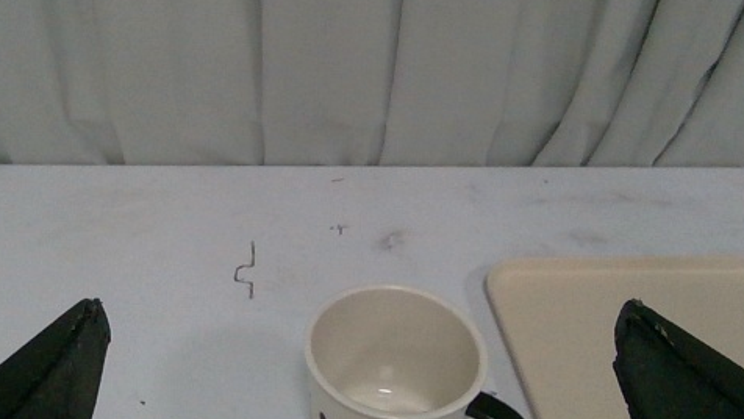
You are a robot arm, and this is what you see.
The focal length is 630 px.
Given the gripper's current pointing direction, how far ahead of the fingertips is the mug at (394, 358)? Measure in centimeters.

20.1 cm

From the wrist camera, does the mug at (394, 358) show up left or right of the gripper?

right

